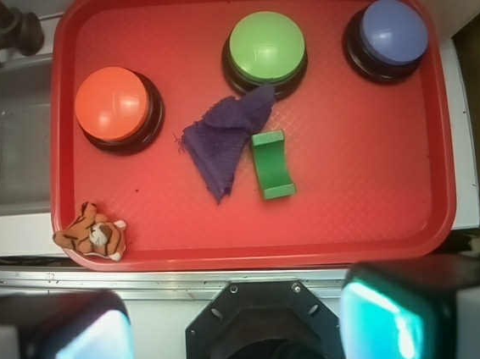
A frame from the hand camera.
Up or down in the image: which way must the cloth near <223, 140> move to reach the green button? up
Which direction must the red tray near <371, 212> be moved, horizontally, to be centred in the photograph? left
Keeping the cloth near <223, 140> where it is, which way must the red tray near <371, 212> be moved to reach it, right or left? left
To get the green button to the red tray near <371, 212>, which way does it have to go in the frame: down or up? down
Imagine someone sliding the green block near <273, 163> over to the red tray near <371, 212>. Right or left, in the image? right
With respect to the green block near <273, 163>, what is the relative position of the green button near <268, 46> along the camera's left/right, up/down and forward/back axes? left 0.7 centimeters, up 10.5 centimeters, back 2.1 centimeters
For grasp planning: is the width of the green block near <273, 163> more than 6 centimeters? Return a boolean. false
